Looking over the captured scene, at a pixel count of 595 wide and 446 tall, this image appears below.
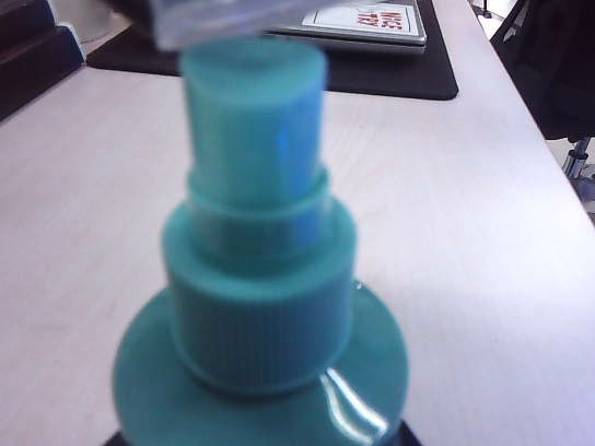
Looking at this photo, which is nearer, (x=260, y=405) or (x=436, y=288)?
(x=260, y=405)

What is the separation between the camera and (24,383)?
15.4 cm

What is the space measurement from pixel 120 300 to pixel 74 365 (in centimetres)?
2.9

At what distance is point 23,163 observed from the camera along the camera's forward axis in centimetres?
25.3

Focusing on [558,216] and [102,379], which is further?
[558,216]

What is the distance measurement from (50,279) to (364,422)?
0.155 m

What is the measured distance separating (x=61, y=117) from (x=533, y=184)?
10.33 inches

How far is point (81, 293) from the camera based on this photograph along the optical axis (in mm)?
184

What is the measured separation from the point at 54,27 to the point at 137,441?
33.6cm

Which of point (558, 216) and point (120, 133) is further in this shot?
point (120, 133)

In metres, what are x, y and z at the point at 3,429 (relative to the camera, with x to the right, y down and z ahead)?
(-0.083, 0.058, 0.142)

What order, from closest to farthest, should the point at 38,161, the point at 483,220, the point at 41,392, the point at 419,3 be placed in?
the point at 41,392 → the point at 483,220 → the point at 38,161 → the point at 419,3

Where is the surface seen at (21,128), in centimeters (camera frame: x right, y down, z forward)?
(-15.2, -5.2, 28.2)

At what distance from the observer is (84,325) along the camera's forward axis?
0.566 ft

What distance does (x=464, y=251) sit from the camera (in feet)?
0.680

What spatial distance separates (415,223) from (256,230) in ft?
0.536

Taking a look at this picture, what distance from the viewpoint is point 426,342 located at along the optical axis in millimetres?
169

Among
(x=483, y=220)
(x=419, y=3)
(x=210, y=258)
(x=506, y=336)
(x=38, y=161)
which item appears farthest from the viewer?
(x=419, y=3)

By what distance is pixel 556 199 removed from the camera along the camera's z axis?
24.0 cm

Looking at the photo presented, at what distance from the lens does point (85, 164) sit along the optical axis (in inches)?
9.99

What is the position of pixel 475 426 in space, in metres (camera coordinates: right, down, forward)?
(0.052, 0.060, 0.144)

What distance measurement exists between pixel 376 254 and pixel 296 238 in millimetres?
138

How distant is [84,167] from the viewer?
25.2 cm
